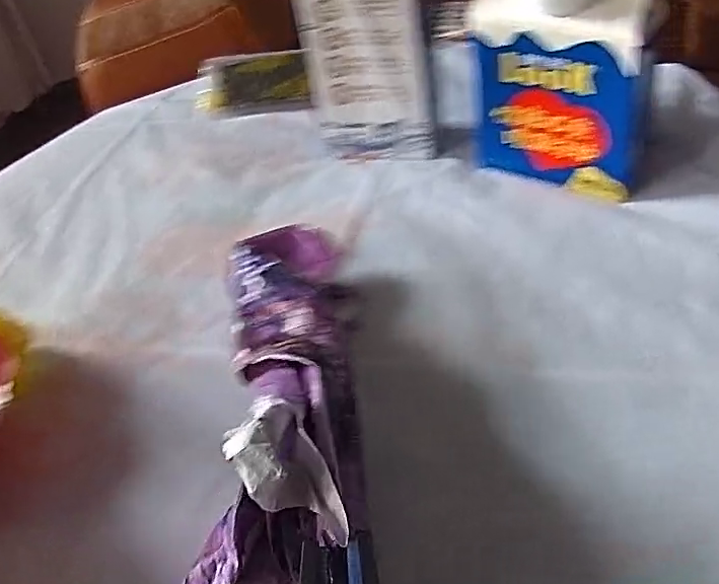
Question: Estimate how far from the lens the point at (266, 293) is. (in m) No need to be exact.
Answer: ~0.18m

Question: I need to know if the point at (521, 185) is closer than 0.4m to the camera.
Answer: Yes

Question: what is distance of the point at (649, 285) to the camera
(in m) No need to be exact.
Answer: ~0.21m

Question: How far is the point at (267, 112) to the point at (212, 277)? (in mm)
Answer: ~153mm

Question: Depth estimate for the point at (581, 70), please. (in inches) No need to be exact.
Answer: ~9in

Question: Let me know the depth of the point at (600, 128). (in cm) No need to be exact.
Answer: ~25cm

